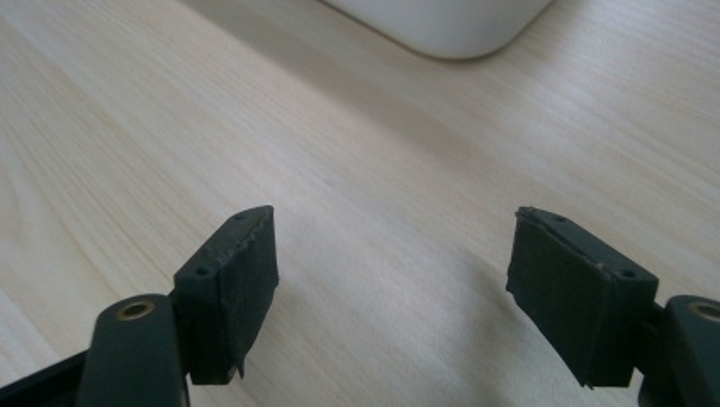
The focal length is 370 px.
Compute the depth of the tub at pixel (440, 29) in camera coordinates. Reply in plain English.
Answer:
The tub at pixel (440, 29) is at a depth of 14.0 centimetres.
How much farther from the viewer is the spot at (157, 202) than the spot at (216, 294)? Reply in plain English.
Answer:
Relative to the camera, the spot at (157, 202) is deeper than the spot at (216, 294) by 6.3 centimetres.
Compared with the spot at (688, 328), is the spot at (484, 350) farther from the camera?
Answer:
yes
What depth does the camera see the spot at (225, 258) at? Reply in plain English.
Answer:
From the viewpoint of this photo, the spot at (225, 258) is 6.8 centimetres away.
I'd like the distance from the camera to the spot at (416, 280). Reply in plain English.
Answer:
Measured from the camera, the spot at (416, 280) is 11.3 centimetres away.
